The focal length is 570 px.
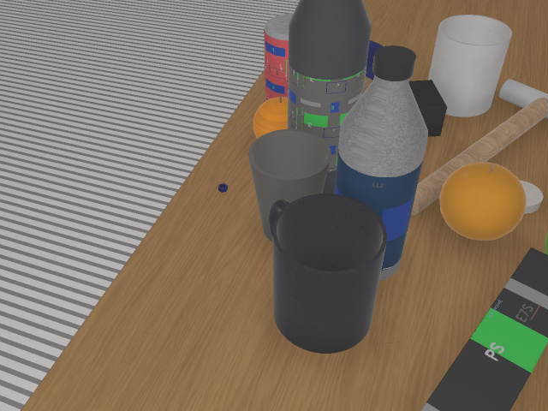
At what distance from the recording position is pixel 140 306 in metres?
0.523

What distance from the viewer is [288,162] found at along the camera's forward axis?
0.579 meters

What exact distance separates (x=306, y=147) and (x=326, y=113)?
1.53 inches

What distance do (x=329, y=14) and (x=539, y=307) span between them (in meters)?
0.300

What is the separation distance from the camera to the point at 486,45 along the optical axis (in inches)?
26.68

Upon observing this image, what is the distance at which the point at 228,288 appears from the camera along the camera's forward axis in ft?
1.766

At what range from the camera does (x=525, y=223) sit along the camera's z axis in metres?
0.602

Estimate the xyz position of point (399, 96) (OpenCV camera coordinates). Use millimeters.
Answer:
(93, -81, 429)

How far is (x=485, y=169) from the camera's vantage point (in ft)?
1.814

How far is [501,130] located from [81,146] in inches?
56.49

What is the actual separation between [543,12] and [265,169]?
2.176ft

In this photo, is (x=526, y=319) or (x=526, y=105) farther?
(x=526, y=105)

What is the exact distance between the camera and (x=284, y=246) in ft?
1.625

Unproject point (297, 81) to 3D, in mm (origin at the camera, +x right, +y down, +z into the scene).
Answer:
(22, -118, 545)

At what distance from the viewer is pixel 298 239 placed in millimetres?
506

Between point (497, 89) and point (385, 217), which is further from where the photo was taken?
point (497, 89)

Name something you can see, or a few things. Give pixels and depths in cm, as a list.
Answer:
- bottle (384, 149): 44.0 cm
- mug (468, 63): 69.5 cm
- cup (287, 162): 57.9 cm
- hammer (505, 134): 67.6 cm

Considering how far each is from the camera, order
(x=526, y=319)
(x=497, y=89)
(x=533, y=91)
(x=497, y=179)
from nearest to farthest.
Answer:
1. (x=526, y=319)
2. (x=497, y=179)
3. (x=533, y=91)
4. (x=497, y=89)
